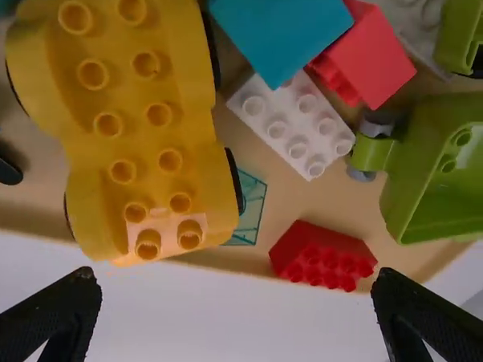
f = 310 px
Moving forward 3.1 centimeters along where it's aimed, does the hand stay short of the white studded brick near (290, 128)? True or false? True.
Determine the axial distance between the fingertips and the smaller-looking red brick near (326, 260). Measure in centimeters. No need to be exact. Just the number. 7
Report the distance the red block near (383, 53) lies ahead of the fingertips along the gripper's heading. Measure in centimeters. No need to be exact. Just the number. 4
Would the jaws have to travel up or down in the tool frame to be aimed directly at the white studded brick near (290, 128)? up
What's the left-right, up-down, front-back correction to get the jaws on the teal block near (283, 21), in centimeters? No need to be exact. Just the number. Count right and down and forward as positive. [1, -7, 4]
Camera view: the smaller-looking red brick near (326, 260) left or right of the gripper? right
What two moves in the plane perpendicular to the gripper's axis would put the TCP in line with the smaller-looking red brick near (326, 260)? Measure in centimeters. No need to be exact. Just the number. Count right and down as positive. [6, 6]
